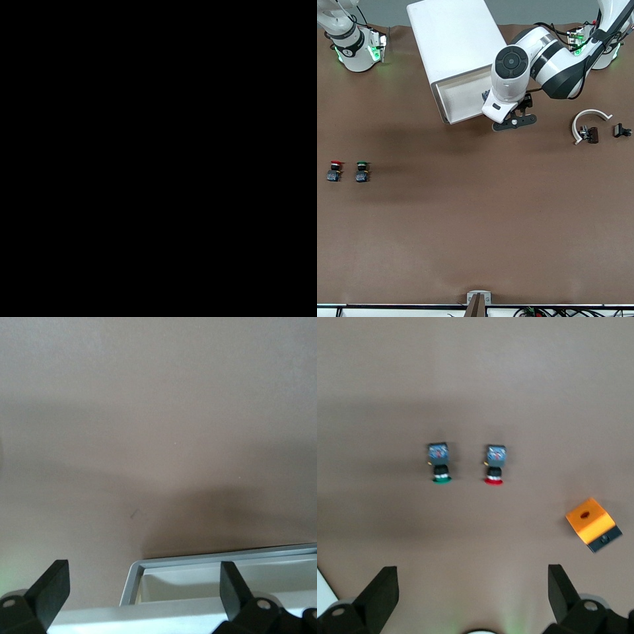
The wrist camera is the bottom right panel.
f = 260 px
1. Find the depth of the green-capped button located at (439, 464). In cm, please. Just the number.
50.0
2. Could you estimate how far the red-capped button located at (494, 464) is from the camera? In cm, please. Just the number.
49.6
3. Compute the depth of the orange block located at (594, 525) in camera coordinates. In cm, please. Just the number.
48.6
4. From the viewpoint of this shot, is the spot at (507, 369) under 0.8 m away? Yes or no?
yes
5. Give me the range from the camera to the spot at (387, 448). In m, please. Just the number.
0.515
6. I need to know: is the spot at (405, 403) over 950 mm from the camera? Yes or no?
no
